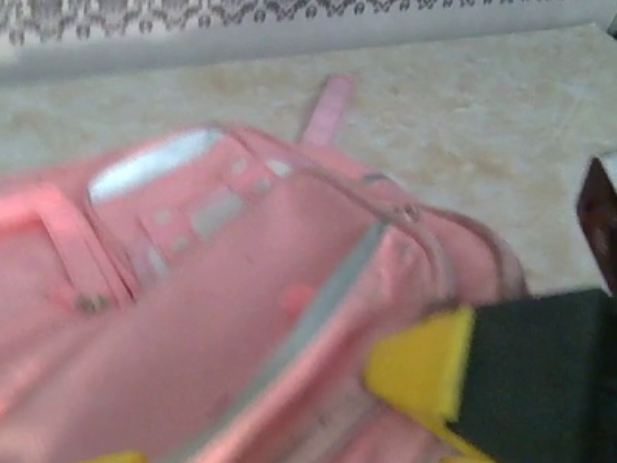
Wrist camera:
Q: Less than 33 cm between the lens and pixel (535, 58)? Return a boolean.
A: false
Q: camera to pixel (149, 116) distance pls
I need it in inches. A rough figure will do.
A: Roughly 22 in.
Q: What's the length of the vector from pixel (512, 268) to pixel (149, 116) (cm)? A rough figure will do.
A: The distance is about 44 cm.
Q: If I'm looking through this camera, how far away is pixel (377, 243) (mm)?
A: The camera is 218 mm from pixel (377, 243).
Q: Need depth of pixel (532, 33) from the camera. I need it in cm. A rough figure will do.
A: 81 cm from the camera.
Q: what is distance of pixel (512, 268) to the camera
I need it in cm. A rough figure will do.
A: It's about 21 cm away.
